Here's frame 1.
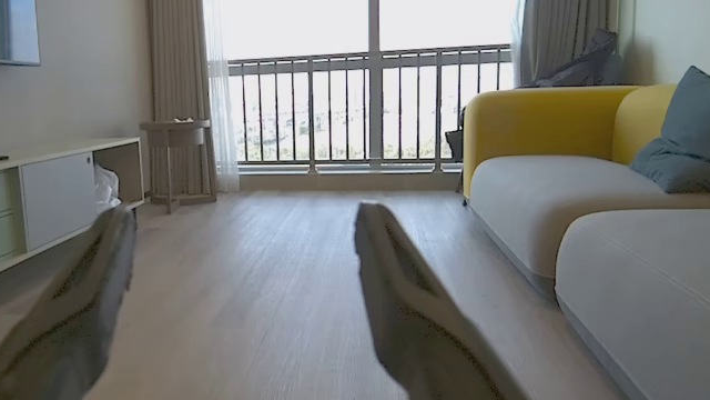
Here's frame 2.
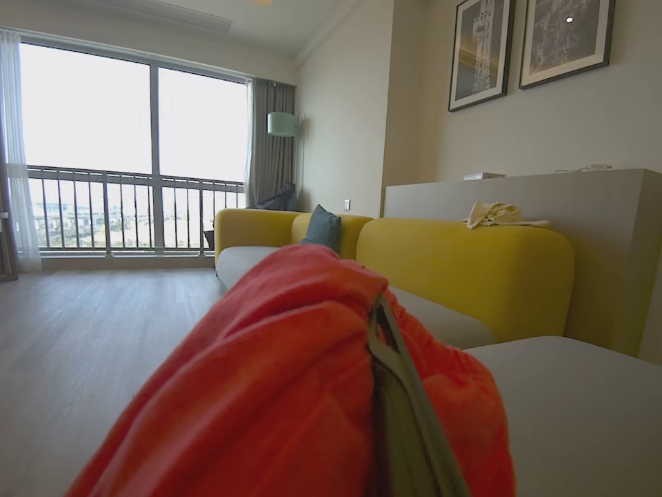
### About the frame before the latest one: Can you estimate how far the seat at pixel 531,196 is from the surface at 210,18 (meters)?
2.35

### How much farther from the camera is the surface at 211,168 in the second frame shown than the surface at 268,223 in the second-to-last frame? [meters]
0.66

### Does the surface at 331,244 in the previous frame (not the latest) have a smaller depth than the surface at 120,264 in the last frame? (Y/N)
Y

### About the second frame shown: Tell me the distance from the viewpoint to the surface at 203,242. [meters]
3.62

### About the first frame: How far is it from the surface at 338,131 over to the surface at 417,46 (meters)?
0.73

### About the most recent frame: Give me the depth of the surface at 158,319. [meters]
2.00

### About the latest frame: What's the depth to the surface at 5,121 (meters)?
2.75

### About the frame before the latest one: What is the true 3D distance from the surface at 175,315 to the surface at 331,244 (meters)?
0.93

